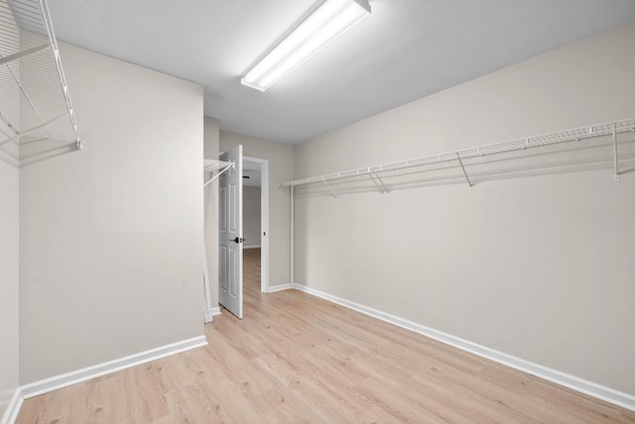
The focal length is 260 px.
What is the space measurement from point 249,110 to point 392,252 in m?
2.33

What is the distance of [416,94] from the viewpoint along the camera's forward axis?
268 cm

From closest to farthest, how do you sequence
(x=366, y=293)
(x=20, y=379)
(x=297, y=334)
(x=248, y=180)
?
(x=20, y=379) < (x=297, y=334) < (x=366, y=293) < (x=248, y=180)

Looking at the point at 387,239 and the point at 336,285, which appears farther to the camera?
the point at 336,285

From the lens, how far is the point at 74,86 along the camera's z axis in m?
1.93

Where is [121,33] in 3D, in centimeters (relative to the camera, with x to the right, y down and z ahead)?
(-133, -121, 179)

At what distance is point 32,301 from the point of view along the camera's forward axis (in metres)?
1.77

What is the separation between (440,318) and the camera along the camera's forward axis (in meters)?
2.59

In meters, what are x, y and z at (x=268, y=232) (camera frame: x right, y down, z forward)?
(-0.78, 0.32, 4.18)

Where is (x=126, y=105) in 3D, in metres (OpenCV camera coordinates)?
(-1.53, -0.86, 2.13)

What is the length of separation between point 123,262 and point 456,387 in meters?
2.69

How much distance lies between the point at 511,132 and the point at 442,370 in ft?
6.59

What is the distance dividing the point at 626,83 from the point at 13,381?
4315 millimetres

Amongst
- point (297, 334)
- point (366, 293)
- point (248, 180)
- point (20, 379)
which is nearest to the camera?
point (20, 379)

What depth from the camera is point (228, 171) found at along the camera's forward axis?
342cm

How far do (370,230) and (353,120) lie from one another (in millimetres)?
1426

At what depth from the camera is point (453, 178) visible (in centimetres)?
251

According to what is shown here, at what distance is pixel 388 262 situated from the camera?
306 centimetres

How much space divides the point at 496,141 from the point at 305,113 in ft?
6.51

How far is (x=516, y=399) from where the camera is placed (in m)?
1.78

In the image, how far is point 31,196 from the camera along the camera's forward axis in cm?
177

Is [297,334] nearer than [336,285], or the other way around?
[297,334]

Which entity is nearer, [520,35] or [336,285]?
[520,35]
